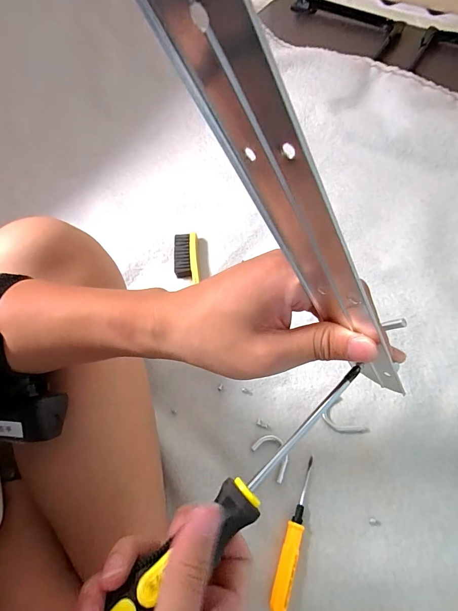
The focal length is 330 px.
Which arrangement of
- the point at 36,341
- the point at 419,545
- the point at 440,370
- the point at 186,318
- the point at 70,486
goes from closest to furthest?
the point at 186,318, the point at 36,341, the point at 70,486, the point at 419,545, the point at 440,370

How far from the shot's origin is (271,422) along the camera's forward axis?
0.363m

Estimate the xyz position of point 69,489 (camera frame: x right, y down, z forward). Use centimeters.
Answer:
(-12.7, 14.6, 26.4)

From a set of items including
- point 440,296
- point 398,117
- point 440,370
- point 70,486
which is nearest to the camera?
point 70,486

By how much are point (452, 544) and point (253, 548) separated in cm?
18.1

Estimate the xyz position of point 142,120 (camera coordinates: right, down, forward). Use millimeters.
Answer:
(-151, -321, 575)

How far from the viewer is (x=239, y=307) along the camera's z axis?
0.169 metres

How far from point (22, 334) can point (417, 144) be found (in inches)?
24.79

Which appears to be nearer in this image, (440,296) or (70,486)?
(70,486)

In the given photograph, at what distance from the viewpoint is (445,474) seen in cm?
32.7

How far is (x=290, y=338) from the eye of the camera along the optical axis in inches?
6.90

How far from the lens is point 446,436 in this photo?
34.5 centimetres

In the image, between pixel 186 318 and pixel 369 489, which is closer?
pixel 186 318

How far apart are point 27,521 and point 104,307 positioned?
0.713ft

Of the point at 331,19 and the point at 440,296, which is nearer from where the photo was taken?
the point at 440,296

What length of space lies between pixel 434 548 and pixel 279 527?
13.9cm

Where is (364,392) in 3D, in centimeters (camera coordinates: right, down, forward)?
(15.3, 9.9, 37.6)

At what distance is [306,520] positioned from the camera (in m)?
0.317

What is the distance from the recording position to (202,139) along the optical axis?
0.585 m

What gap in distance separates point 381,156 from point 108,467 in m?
0.601

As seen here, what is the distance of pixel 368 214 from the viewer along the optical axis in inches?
19.95

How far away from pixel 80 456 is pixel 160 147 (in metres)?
0.499

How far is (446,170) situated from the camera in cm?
53.9
